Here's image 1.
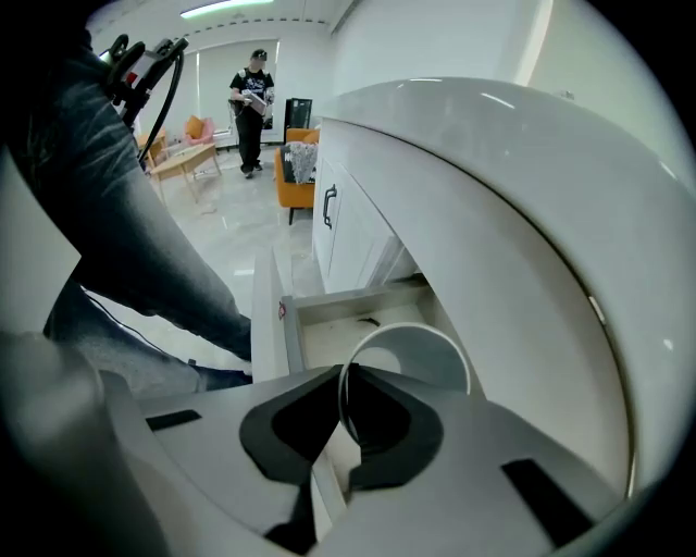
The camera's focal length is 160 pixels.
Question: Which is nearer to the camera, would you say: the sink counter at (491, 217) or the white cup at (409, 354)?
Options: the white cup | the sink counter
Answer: the sink counter

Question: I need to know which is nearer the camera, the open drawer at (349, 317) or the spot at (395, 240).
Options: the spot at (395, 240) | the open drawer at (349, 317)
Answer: the spot at (395, 240)

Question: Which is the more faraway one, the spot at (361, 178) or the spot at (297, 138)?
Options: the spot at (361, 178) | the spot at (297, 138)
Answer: the spot at (297, 138)

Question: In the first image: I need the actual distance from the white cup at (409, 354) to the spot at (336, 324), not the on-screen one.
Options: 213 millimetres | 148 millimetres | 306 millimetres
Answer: 148 millimetres

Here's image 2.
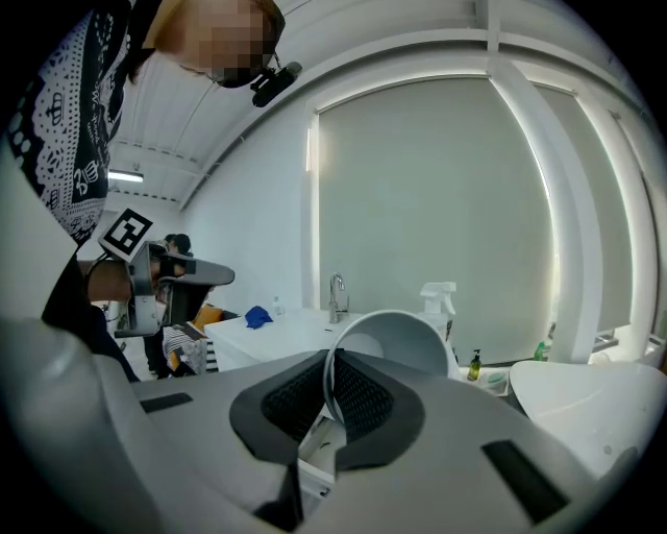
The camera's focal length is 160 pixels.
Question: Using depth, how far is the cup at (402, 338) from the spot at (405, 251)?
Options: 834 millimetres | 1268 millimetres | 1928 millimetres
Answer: 834 millimetres

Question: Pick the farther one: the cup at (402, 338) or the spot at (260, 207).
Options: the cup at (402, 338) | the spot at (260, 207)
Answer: the spot at (260, 207)

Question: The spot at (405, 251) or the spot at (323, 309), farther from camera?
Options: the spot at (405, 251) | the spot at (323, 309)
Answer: the spot at (323, 309)

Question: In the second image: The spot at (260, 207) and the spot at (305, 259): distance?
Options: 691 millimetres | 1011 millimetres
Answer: 691 millimetres

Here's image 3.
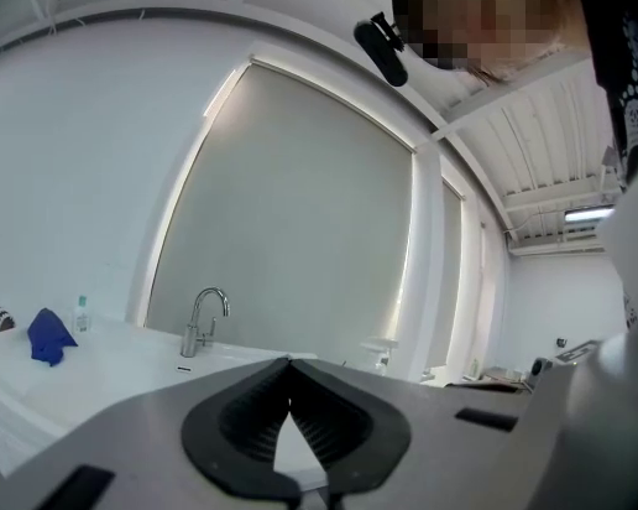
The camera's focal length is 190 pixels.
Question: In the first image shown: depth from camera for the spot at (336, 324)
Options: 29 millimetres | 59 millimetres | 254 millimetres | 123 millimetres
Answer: 254 millimetres

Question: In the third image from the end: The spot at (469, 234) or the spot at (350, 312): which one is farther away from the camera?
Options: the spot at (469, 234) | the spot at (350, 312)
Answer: the spot at (350, 312)

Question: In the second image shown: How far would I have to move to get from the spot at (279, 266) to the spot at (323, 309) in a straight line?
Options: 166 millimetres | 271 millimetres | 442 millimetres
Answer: 442 millimetres

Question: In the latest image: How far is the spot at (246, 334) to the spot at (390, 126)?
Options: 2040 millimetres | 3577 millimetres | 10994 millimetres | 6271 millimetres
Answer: 2040 millimetres

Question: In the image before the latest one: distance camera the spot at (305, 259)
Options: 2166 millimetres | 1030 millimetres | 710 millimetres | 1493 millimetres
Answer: 1030 millimetres

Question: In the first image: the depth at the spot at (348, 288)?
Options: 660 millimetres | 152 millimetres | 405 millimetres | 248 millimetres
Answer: 405 millimetres

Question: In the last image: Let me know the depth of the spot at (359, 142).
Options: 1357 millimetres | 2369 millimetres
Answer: 1357 millimetres

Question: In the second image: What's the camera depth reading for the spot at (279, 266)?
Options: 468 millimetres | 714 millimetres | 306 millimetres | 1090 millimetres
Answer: 1090 millimetres

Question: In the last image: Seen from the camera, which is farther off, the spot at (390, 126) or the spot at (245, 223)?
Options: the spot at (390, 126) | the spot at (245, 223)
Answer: the spot at (390, 126)

